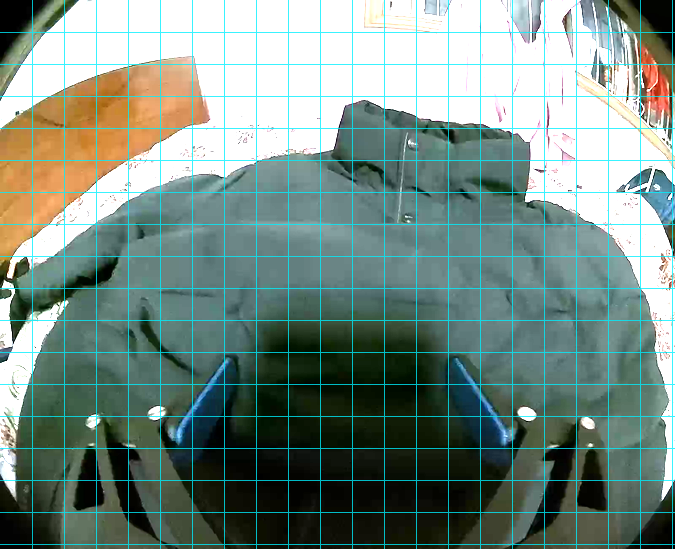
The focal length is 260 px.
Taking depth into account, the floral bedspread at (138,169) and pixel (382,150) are 92 cm apart.
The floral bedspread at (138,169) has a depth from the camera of 66 cm.
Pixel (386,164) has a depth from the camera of 26 cm.
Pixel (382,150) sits 26 cm from the camera.
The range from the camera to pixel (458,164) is 24 cm.
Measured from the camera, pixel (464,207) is 23 cm away.
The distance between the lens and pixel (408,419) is 10 cm.
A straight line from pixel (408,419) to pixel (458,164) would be 25 cm long.
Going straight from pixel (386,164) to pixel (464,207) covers 10 cm.
